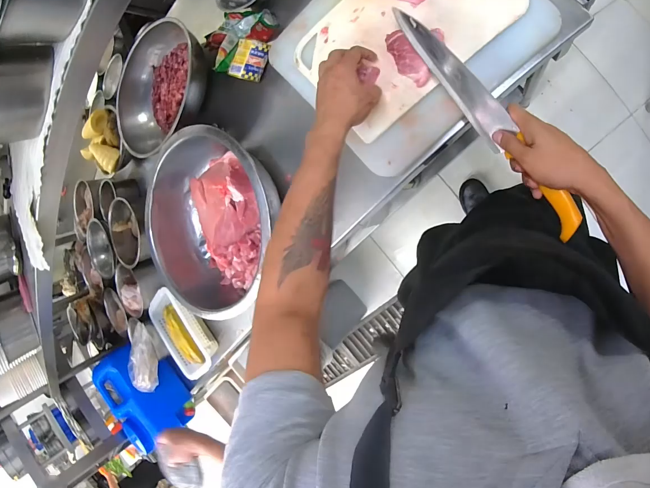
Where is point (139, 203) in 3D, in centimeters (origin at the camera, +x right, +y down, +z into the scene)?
(-53.5, -12.1, 87.6)

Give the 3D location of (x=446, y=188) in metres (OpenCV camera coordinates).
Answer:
(0.474, -0.223, 1.288)

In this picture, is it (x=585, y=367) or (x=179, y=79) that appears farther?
(x=179, y=79)

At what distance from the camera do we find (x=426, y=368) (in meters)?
0.259

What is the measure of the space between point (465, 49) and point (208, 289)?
2.265ft

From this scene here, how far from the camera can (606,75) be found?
2.974 feet

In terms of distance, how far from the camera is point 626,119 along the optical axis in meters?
0.913

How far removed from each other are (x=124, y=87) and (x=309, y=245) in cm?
73.5

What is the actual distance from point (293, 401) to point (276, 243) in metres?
0.183

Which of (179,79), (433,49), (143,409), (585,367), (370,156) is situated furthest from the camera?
(143,409)

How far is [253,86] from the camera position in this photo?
63.5 centimetres

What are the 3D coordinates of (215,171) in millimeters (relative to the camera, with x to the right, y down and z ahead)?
(-208, -135, 612)

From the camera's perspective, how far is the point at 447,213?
1.305 m

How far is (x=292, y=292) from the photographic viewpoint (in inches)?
15.02

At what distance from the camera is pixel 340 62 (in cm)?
42.6

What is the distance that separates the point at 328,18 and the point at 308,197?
1.134 feet

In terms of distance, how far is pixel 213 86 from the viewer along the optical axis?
68.6 centimetres

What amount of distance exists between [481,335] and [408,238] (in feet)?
3.896

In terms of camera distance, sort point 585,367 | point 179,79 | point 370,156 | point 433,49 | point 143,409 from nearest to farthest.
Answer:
point 585,367 < point 433,49 < point 370,156 < point 179,79 < point 143,409

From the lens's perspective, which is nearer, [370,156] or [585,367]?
[585,367]

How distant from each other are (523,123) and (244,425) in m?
0.419

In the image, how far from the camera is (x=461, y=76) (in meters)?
0.369
